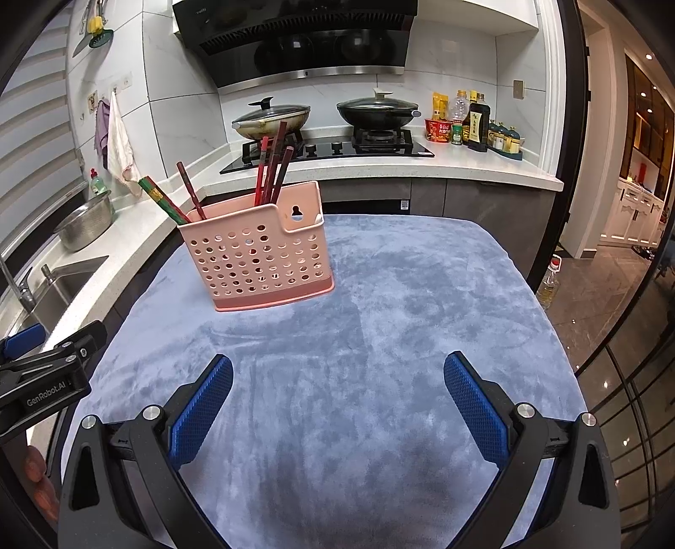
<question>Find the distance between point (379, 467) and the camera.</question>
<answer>About 18.9 cm.</answer>
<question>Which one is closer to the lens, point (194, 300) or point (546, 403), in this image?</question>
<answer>Point (546, 403).</answer>
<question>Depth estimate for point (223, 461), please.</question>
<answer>About 19.7 cm.</answer>
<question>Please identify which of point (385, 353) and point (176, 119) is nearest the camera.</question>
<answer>Point (385, 353).</answer>
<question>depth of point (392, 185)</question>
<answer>About 76.5 cm.</answer>
